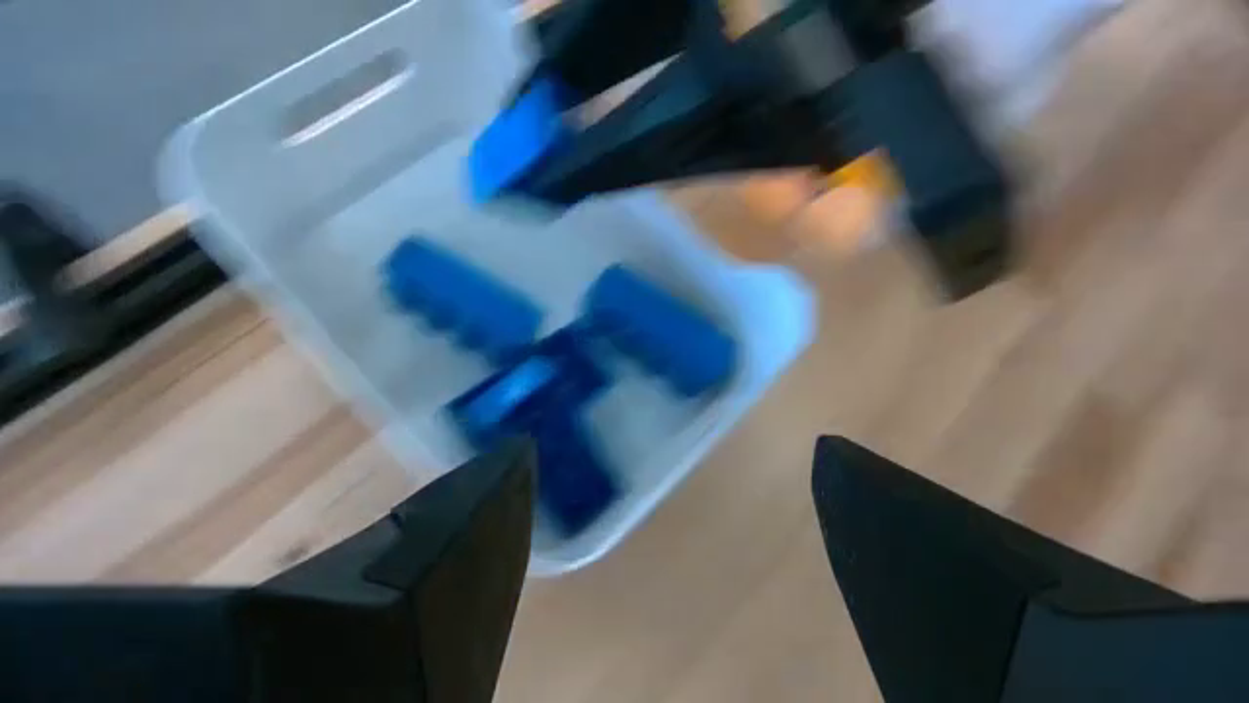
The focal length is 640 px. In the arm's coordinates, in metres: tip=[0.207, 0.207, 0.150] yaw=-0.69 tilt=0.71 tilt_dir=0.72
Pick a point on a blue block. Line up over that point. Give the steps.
Blue block: at (652, 325)
Going straight down, the gripper lands at: (623, 519)
Gap right in the picture ≈ 0.018 m
Gap up in the picture ≈ 0.084 m
Picture right, in the arm's axes = (cos(yaw), sin(yaw)) = (cos(-0.69), sin(-0.69)) = (0.771, -0.637)
Picture up, in the arm's axes = (-sin(yaw), cos(yaw)) = (0.637, 0.771)
Move = gap right × picture right + gap up × picture up = 0.018 × (0.771, -0.637) + 0.084 × (0.637, 0.771) = (0.067, 0.053) m
New position = tip + move = (0.207, 0.207) + (0.067, 0.053) = (0.274, 0.260) m
Length of the move = √(0.067² + 0.053²) = 0.085 m
Lined up to begin with (within 0.02 m)? 0.085 ≥ 0.02, so no
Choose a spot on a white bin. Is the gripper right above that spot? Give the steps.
White bin: at (315, 172)
Going straight down, the gripper lands at: (623, 519)
Gap right in the picture ≈ -0.125 m
Gap up in the picture ≈ 0.143 m
Picture right, in the arm's axes = (cos(yaw), sin(yaw)) = (cos(-0.69), sin(-0.69)) = (0.771, -0.637)
Picture up, in the arm's axes = (-sin(yaw), cos(yaw)) = (0.637, 0.771)
Move = gap right × picture right + gap up × picture up = -0.125 × (0.771, -0.637) + 0.143 × (0.637, 0.771) = (-0.005, 0.190) m
New position = tip + move = (0.207, 0.207) + (-0.005, 0.190) = (0.202, 0.397) m
Length of the move = √((-0.005)² + 0.190²) = 0.190 m
Lined up (within 0.02 m)? 0.190 ≥ 0.02, so no
